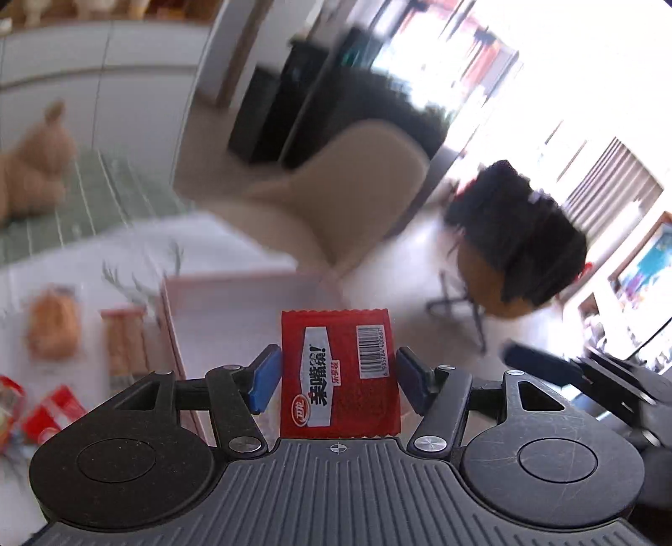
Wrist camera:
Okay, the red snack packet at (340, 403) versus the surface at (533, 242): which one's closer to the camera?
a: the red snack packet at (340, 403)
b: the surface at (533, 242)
a
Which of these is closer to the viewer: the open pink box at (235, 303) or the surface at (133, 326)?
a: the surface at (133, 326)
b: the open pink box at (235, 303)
a
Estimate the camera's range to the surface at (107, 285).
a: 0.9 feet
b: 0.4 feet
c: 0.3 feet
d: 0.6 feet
a
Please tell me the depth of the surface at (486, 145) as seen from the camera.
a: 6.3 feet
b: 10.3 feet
b
